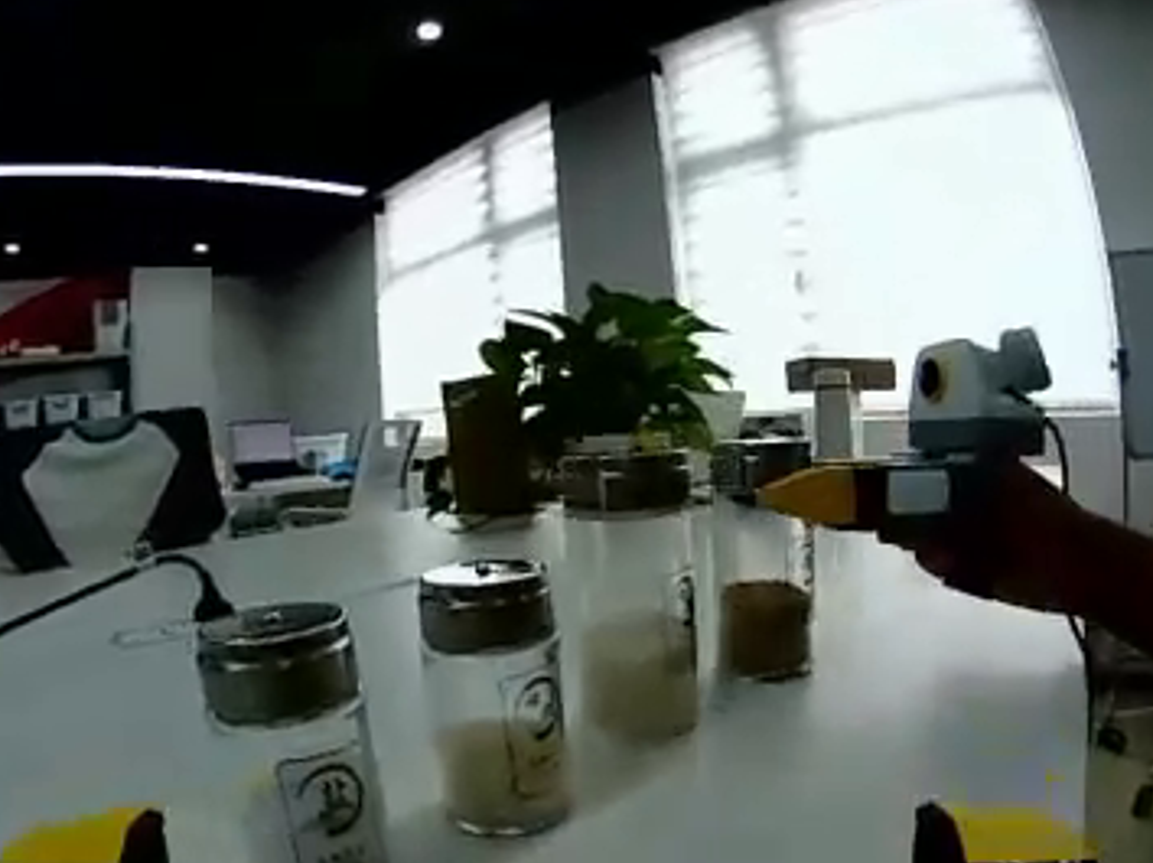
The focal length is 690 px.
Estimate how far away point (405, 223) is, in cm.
405.0
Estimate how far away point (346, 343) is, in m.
4.550
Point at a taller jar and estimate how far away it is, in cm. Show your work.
Location: (623, 503)
Endpoints: (575, 599), (695, 595)
Size in pixels = √((695 − 575)² + (599 − 595)²) = 120 px
True size ≈ 5.0 cm
Depth = focal length × true size ÷ size in pixels = 690 × 5.0 ÷ 120 = 28.8 cm
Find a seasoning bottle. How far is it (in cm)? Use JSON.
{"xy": [275, 665], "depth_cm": 15.6}
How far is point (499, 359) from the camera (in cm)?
108.4
